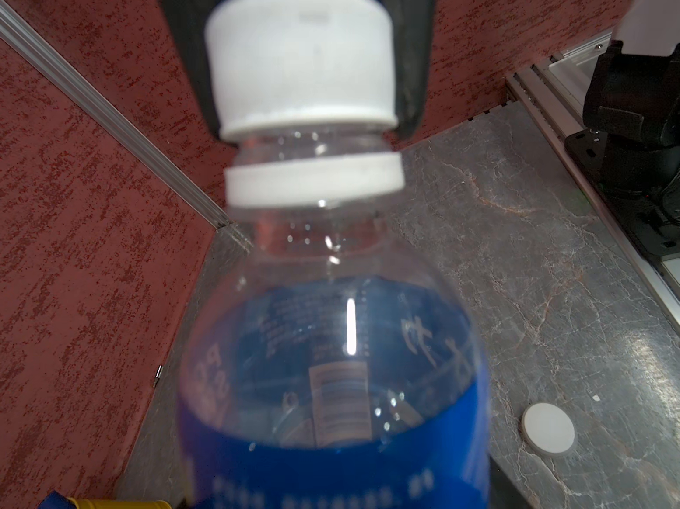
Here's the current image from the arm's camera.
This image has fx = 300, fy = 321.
(1) How far is the small cap at pixel (545, 423) from me, looking through this camera?
A) 25.7 cm
B) 17.4 cm
Solution: A
(2) What's the depth of the wide white cap at pixel (300, 57) in this frame?
A) 4.3 cm
B) 6.2 cm
Solution: A
(3) What's the minimum gripper opening that fits around the small cap at pixel (545, 423)?
A) 13.0 cm
B) 7.2 cm
C) 4.0 cm
D) 2.2 cm
Solution: C
